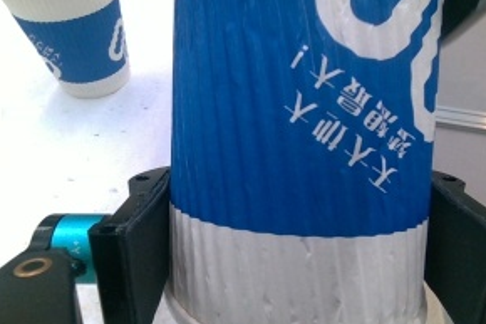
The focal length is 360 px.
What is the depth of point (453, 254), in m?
0.085
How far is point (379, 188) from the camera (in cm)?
7.4
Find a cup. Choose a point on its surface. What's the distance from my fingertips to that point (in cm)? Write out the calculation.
Where the fingertips would meet: at (291, 207), depth ~ 11.2 cm
Cup: at (297, 155), depth ~ 7.1 cm
Ahead = object depth - fingertip depth = 7.1 - 11.2 = -4.1 cm
Right of the fingertips ~ -0.3 cm
Down from the fingertips ~ -1.3 cm
Total distance = sqrt(ahead**2 + right**2 + down**2) = sqrt((-4.1)**2 + (-0.3)**2 + (-1.3)**2) = 4.3 cm
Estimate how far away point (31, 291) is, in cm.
6.0
